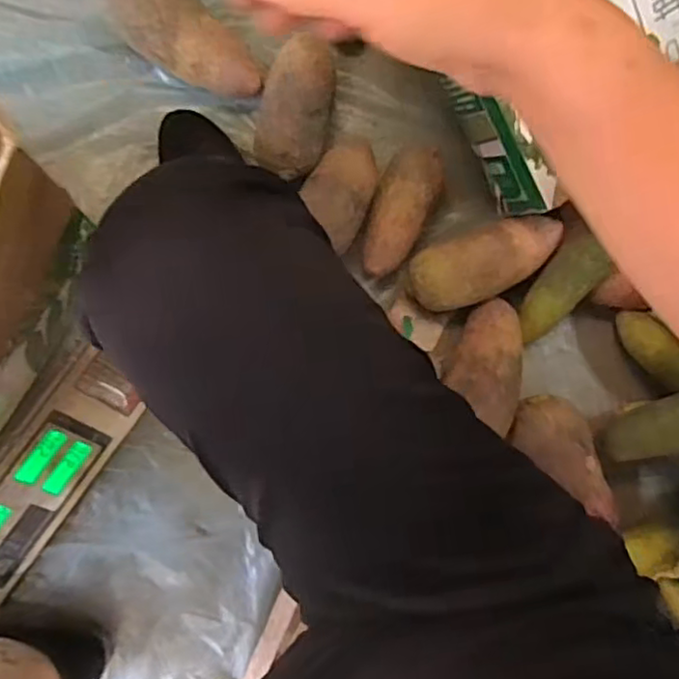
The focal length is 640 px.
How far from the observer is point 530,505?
371 mm

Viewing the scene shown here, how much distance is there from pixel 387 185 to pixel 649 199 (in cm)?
46.8

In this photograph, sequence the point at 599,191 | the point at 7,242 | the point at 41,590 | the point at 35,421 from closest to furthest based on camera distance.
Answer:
1. the point at 599,191
2. the point at 7,242
3. the point at 35,421
4. the point at 41,590

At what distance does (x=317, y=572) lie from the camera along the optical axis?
1.176ft

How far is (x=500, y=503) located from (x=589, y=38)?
0.247m

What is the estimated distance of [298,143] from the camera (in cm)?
65.9

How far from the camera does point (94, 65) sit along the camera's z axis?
707mm

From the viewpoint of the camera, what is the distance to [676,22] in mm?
616

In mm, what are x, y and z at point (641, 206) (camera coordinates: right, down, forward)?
(114, -50, 241)

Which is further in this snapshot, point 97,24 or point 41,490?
point 97,24

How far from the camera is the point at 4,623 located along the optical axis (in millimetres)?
654

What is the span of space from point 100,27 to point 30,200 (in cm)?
44.7

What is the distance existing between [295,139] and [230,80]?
114 mm

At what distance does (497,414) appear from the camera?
670 mm

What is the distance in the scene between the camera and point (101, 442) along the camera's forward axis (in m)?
0.660

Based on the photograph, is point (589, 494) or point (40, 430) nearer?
point (40, 430)

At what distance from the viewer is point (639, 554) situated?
2.292 feet

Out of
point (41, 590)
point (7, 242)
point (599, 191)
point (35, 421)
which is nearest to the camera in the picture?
point (599, 191)

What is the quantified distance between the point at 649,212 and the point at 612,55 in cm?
5.8

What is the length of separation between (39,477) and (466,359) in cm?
44.4

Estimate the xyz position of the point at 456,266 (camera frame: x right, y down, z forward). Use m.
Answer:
(0.121, -0.076, 0.662)

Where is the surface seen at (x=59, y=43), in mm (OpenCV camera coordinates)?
(-302, -319, 704)
